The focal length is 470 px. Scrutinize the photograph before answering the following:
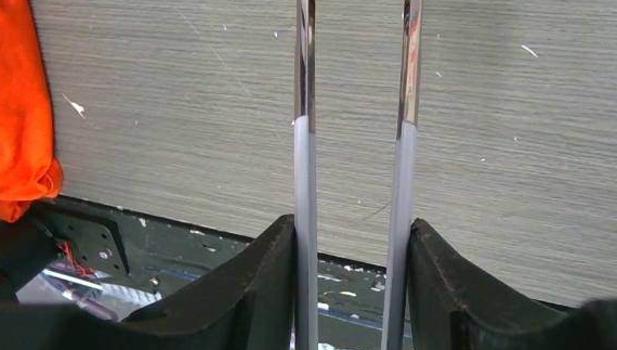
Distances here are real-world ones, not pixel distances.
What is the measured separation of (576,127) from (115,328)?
0.839 feet

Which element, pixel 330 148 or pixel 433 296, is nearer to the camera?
pixel 433 296

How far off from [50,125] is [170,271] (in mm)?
166

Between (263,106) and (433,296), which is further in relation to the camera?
(263,106)

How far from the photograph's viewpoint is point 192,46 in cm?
31.2

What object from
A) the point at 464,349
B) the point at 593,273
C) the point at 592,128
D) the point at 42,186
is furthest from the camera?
the point at 42,186

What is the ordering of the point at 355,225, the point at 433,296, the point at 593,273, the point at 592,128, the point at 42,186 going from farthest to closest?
the point at 42,186
the point at 355,225
the point at 593,273
the point at 592,128
the point at 433,296

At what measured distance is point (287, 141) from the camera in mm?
324

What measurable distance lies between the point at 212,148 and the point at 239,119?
4.0 cm

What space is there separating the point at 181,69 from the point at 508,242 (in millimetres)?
247

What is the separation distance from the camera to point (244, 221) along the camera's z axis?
387 millimetres

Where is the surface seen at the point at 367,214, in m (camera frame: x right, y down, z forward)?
(0.043, 0.028, 0.331)

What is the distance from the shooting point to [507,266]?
307mm

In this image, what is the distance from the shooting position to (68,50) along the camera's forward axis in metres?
0.36

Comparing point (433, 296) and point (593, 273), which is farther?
point (593, 273)

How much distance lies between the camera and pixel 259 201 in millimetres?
367

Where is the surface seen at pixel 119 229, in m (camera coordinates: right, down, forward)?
(-0.175, 0.051, 0.461)

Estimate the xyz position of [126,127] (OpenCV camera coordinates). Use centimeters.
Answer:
(-14.0, -3.7, 38.1)

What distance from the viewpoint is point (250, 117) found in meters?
0.33

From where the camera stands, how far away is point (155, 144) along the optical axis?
37.8cm

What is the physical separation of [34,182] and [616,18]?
0.45 metres

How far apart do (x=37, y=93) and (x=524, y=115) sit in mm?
356

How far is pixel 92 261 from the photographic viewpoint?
1.639 feet
